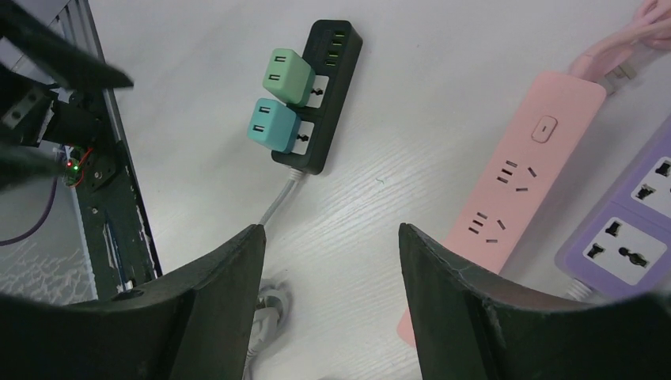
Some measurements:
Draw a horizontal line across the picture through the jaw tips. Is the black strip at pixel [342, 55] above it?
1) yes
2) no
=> 1) yes
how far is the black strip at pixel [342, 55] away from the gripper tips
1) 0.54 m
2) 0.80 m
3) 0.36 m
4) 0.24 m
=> 4) 0.24 m
